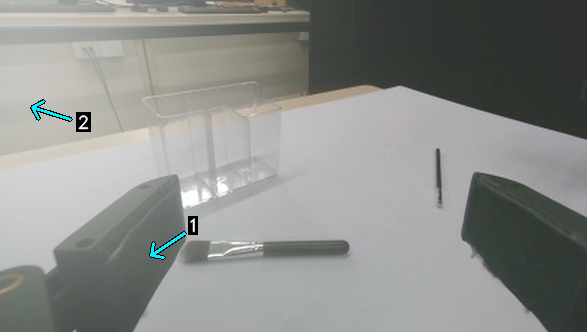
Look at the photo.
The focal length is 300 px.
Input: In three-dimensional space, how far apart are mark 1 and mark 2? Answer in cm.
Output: approx. 147 cm
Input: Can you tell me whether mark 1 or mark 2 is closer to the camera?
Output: mark 1
